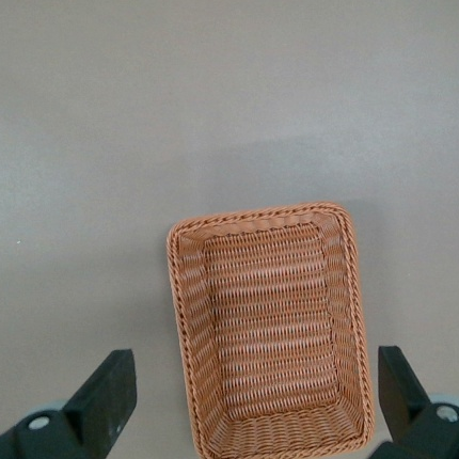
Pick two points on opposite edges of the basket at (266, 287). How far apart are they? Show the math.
Real size ~ 24.2 cm
Opposite edges: (181, 346), (363, 323)
Size in pixels = sqrt((363 - 181)**2 + (346 - 323)**2) = 183 px
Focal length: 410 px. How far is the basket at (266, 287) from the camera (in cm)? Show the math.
Distance from the camera = focal length * real size / size in pixels = 410 * 24.2 / 183 = 54.2 cm
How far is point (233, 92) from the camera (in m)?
0.587
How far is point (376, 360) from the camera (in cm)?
60.7
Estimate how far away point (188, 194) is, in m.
0.594
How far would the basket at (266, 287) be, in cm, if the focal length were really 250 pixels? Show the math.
Distance from the camera = focal length * real size / size in pixels = 250 * 24.2 / 183 = 33.1 cm
